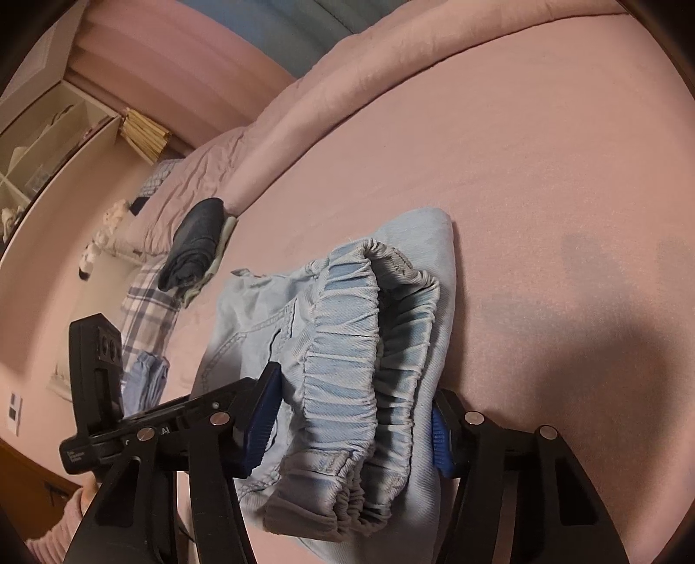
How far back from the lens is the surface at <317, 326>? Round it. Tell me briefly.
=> I'd say 10 cm.
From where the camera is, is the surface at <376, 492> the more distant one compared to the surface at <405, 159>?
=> nope
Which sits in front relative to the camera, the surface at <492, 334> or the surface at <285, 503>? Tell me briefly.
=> Closer: the surface at <285, 503>
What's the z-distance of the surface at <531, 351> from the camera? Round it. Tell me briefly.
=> I'd say 8 cm.
